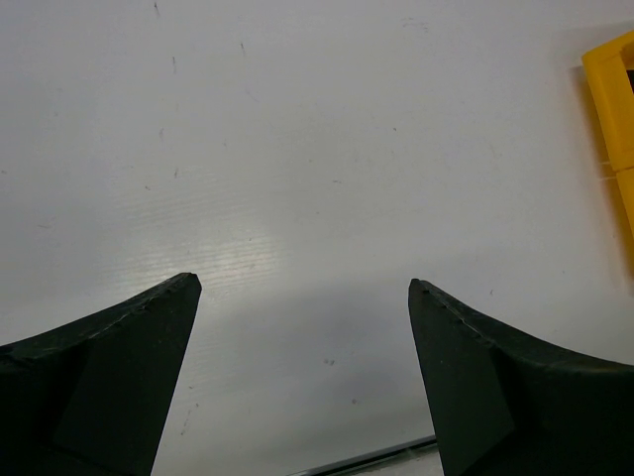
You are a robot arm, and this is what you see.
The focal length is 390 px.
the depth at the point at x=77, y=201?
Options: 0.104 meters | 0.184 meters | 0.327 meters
0.327 meters
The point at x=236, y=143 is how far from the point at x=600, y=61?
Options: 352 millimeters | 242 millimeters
352 millimeters
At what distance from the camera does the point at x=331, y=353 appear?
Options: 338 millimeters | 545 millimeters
338 millimeters
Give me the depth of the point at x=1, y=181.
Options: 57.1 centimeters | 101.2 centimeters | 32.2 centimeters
32.2 centimeters
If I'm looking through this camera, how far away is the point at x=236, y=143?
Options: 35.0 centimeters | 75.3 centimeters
35.0 centimeters
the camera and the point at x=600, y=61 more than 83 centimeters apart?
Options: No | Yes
No
